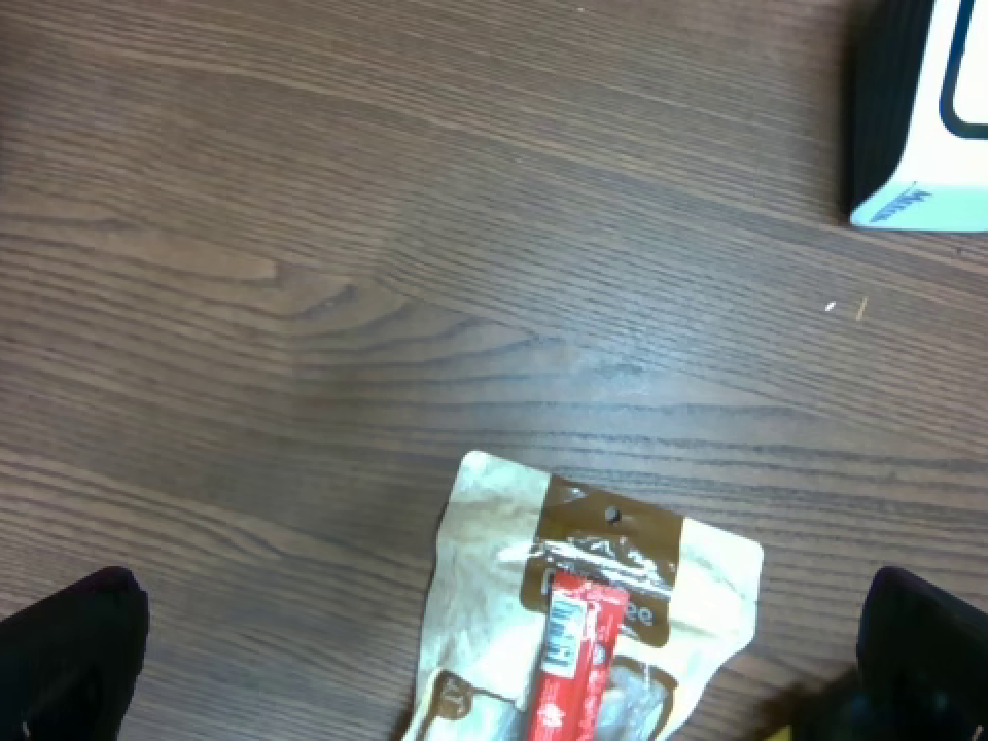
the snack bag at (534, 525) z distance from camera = 0.318 meters
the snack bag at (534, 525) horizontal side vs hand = right
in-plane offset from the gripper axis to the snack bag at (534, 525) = right by 0.019 meters / down by 0.133 meters
